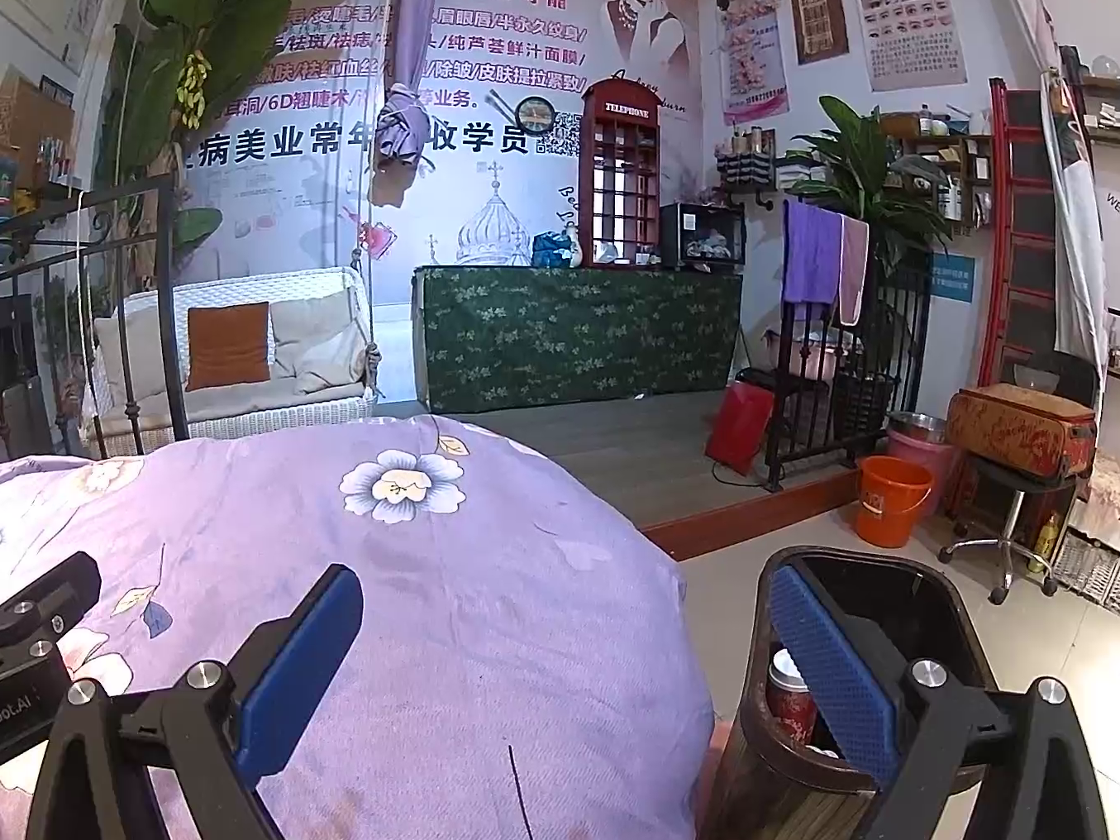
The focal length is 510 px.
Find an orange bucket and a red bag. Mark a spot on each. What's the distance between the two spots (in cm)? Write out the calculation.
Orange bucket: at (895, 489), depth: about 147.8 cm
Red bag: at (748, 408), depth: about 185.3 cm
Gap across the image: about 52.1 cm
Depth gap = 185.3 - 147.8 = 37.5 cm
Distance = sqrt(gap across the image^2 + depth gap^2) = sqrt(52.1^2 + 37.5^2) = 64.2 cm
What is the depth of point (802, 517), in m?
1.763
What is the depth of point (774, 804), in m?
0.253
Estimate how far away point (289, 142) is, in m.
2.187
